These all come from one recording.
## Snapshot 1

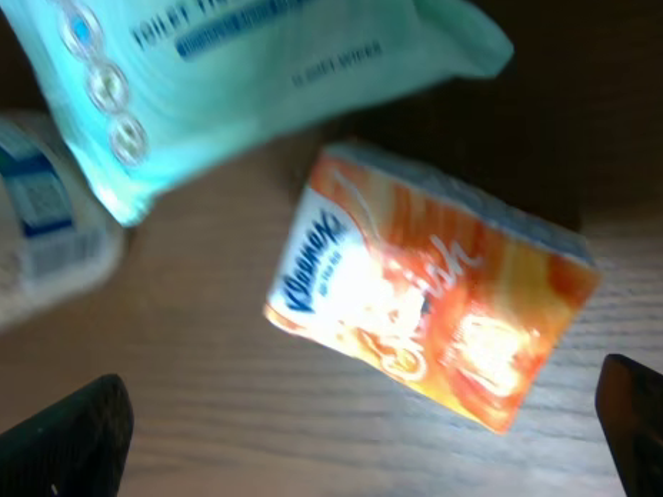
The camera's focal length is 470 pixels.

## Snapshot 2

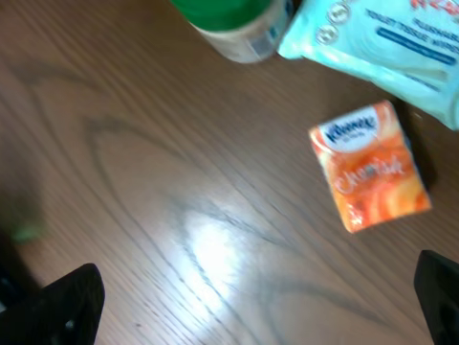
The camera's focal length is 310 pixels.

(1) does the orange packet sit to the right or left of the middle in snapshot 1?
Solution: Right
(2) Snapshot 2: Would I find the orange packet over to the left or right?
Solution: Right
